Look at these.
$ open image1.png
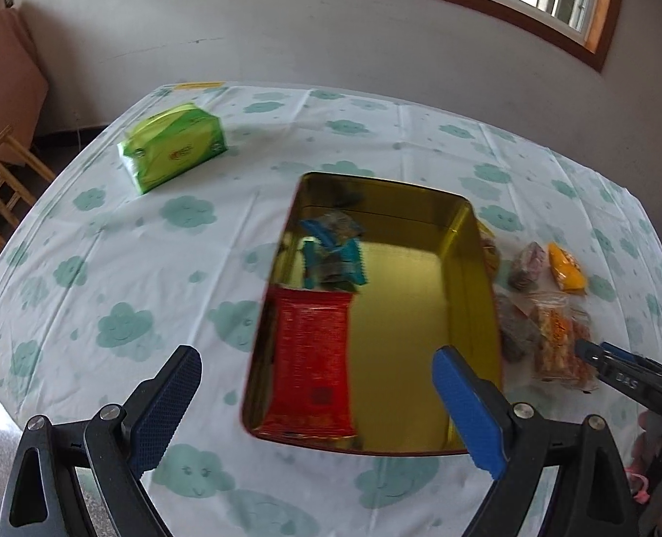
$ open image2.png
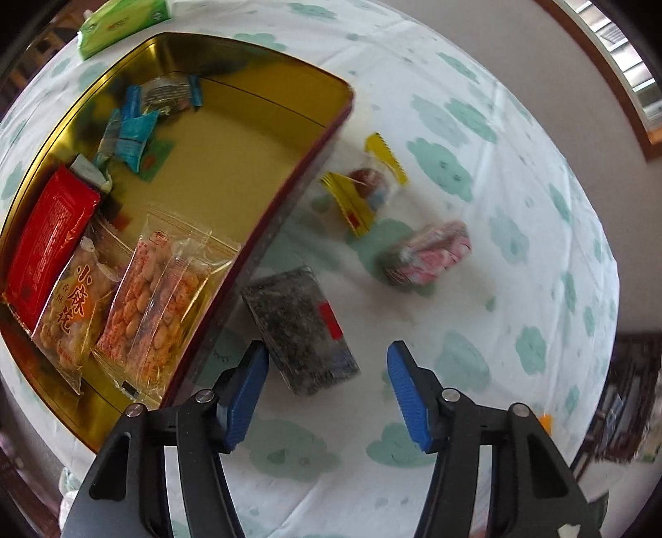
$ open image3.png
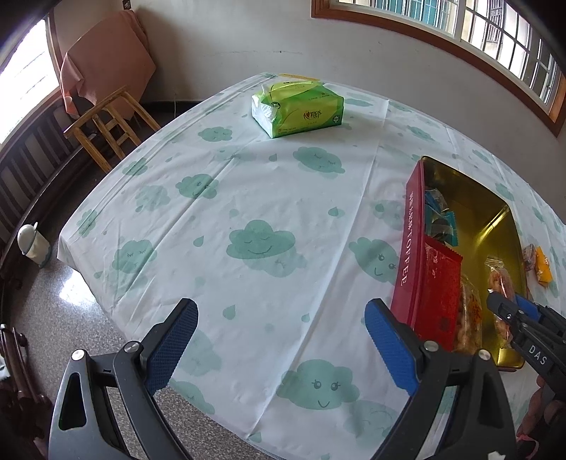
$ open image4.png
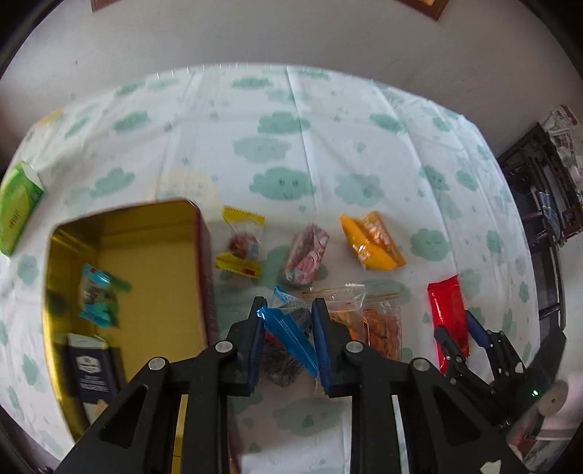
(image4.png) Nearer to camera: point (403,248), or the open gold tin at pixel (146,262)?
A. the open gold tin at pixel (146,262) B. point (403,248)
A. the open gold tin at pixel (146,262)
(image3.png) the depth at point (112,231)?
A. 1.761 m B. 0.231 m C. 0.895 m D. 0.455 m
B. 0.231 m
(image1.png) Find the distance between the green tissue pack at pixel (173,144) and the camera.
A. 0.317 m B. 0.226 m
A. 0.317 m
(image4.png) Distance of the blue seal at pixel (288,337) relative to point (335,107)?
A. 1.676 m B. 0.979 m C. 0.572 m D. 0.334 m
D. 0.334 m
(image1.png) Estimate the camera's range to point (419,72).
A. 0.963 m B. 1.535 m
A. 0.963 m
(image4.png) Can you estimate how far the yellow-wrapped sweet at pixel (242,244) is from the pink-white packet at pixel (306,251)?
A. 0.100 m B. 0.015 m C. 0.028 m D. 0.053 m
D. 0.053 m
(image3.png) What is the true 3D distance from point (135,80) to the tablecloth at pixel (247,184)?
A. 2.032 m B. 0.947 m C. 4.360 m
A. 2.032 m
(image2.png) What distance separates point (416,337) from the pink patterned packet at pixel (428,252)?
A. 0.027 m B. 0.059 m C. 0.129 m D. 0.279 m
B. 0.059 m
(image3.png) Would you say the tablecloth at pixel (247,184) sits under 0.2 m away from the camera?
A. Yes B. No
B. No
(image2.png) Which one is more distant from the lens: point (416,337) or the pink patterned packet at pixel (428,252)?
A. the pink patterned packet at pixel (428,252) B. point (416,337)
B. point (416,337)
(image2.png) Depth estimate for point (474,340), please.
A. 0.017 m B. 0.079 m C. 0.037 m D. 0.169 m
D. 0.169 m
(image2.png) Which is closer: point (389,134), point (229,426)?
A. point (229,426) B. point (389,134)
A. point (229,426)
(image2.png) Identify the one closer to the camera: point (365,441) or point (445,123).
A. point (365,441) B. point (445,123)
A. point (365,441)
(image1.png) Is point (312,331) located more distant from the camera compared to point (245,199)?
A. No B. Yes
A. No
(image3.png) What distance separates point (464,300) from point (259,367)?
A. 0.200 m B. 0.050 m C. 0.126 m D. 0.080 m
A. 0.200 m
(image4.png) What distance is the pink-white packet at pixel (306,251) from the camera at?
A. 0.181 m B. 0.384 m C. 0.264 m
A. 0.181 m
